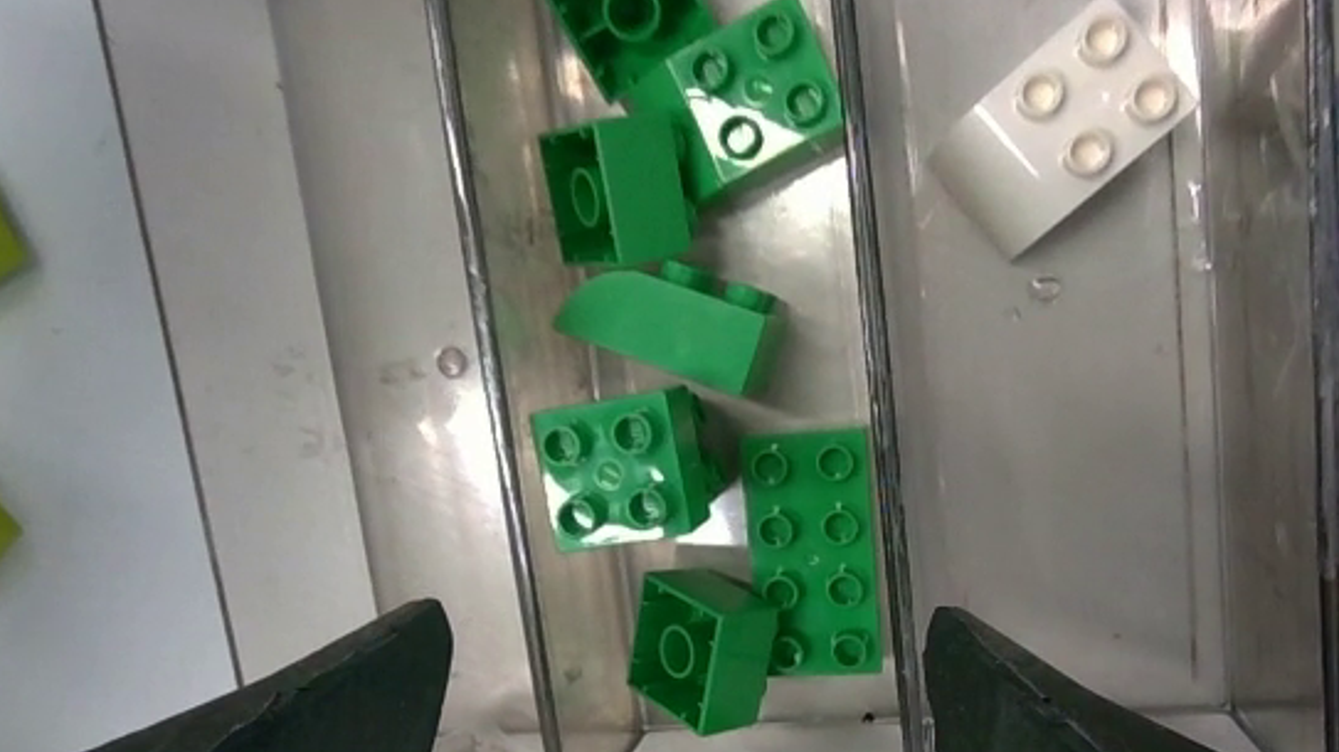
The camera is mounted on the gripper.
**Question:** From this photo, how wide is the white brick? A rough figure will do.
**Answer:** 31 mm

